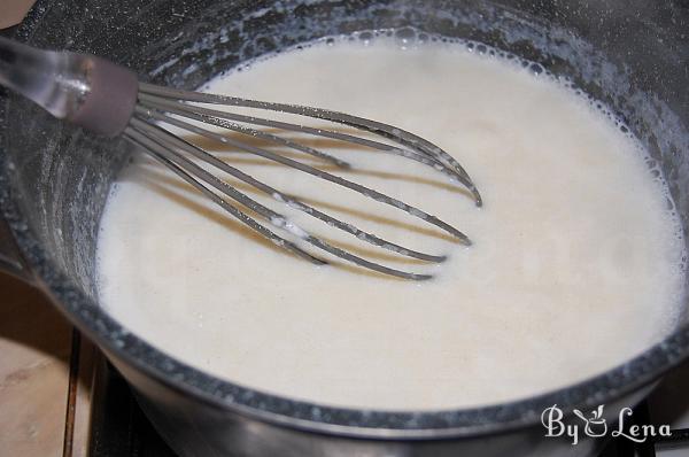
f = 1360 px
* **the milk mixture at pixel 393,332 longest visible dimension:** 0.202 metres
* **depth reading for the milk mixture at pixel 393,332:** 0.448 metres
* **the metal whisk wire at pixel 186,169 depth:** 0.461 metres
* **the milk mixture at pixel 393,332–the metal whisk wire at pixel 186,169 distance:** 0.089 metres
